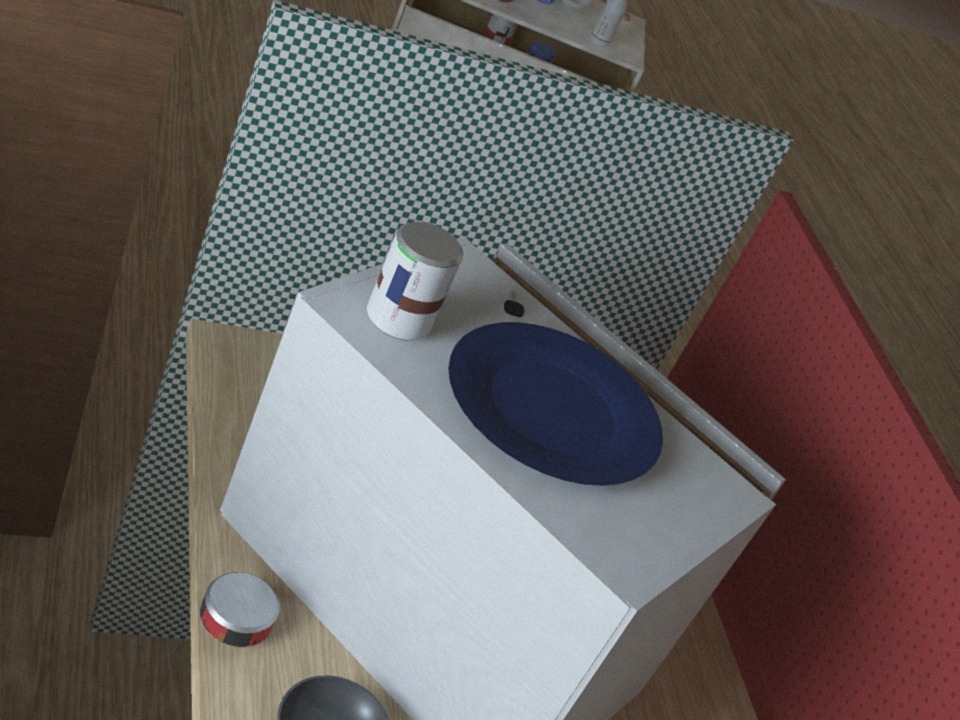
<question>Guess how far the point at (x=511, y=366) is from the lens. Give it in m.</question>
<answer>1.47</answer>
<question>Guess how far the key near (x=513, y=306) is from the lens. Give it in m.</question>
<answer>1.56</answer>
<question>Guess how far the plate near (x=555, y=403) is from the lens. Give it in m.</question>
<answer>1.45</answer>
